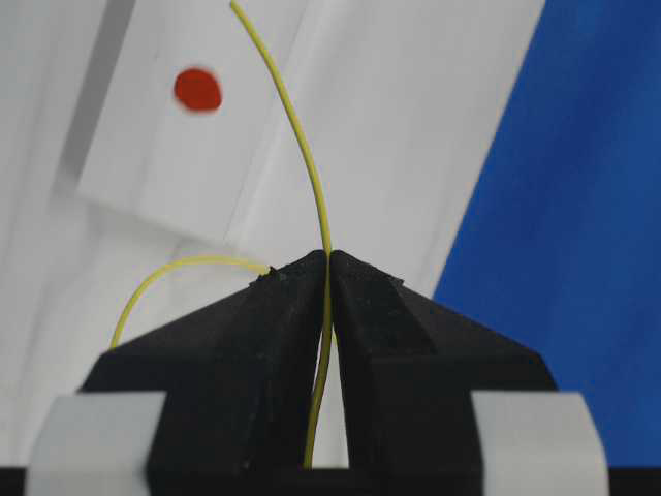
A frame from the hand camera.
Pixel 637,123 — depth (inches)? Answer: Close to 11.1 in.
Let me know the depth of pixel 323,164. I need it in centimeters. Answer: Maybe 26.2 cm.
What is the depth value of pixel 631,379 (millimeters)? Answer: Roughly 300 mm.
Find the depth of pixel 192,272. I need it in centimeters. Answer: It's 25.7 cm away.
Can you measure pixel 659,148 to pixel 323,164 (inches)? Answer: My estimate is 5.9 in.
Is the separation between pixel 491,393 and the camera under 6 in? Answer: Yep.
